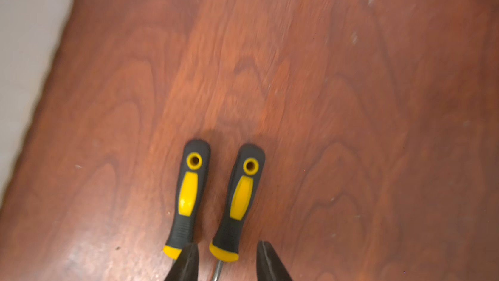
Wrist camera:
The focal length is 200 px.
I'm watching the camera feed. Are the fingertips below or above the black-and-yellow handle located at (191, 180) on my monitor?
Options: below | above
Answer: below
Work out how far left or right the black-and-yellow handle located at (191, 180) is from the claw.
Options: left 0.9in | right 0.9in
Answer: left 0.9in
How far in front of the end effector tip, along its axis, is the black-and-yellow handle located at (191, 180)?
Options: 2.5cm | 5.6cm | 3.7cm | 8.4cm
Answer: 2.5cm
